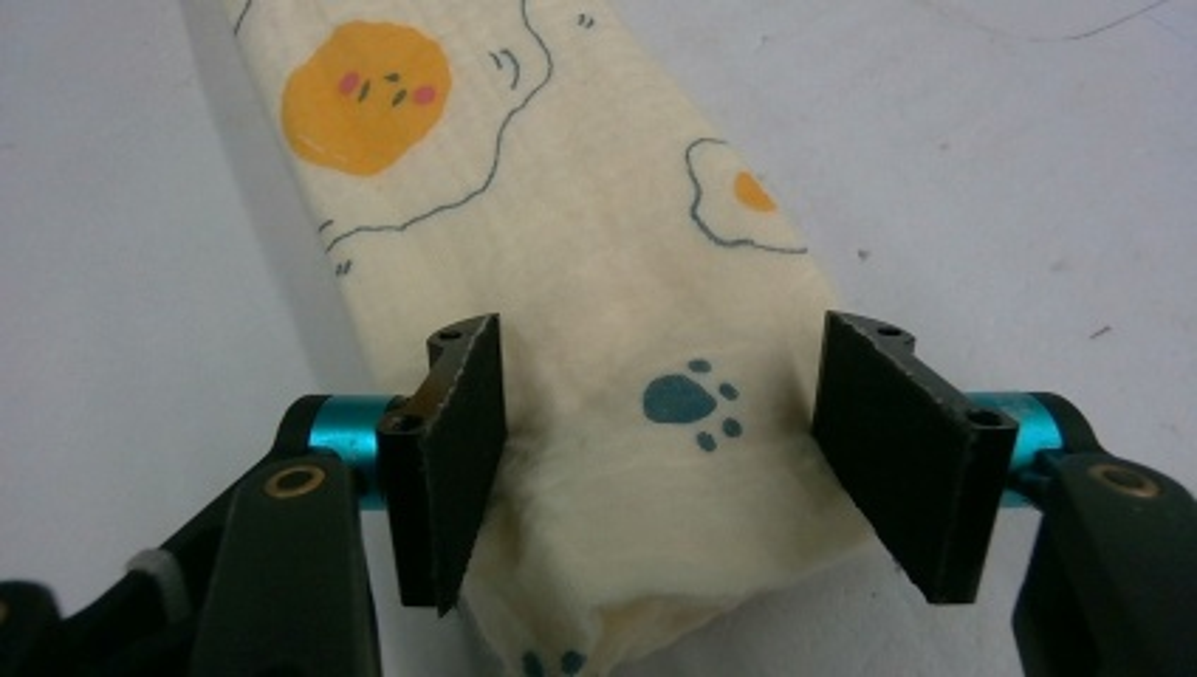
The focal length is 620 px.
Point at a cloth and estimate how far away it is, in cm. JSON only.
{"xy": [529, 190], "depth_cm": 10.6}
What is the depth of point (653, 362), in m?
0.09
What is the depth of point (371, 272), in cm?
10.3
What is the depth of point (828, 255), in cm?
12.1
